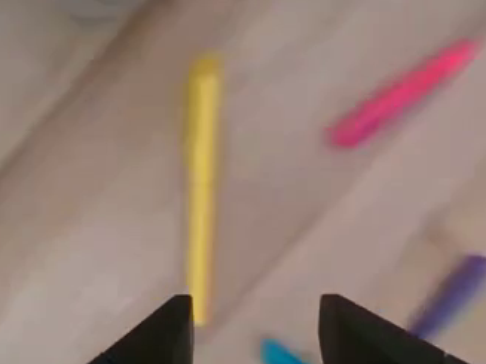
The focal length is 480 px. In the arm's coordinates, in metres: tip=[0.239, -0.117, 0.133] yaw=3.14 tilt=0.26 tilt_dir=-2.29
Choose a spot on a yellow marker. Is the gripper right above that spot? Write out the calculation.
Yellow marker: at (201, 187)
Going straight down, the gripper lands at: (189, 232)
Gap right in the picture ≈ 0.006 m
Gap up in the picture ≈ 0.023 m
Picture right, in the arm's axes = (cos(yaw), sin(yaw)) = (cos(3.14), sin(3.14)) = (-1.000, 0.002)
Picture up, in the arm's axes = (-sin(yaw), cos(yaw)) = (-0.002, -1.000)
Move = gap right × picture right + gap up × picture up = 0.006 × (-1.000, 0.002) + 0.023 × (-0.002, -1.000) = (-0.006, -0.023) m
Target = tip + move = (0.239, -0.117) + (-0.006, -0.023) = (0.233, -0.140) m
Length of the move = √((-0.006)² + (-0.023)²) = 0.024 m
Lined up (within 0.02 m)? 0.024 ≥ 0.02, so no
